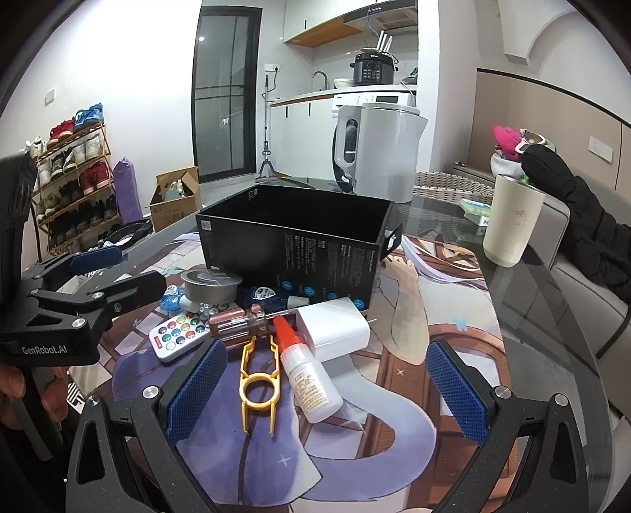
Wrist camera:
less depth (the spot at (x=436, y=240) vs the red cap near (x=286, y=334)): red cap near (x=286, y=334)
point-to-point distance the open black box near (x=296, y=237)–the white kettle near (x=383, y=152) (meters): 0.38
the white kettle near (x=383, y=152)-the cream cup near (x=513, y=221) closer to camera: cream cup
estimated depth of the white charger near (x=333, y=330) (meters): 0.16
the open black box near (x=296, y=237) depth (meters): 0.19
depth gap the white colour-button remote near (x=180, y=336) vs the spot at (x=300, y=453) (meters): 0.06
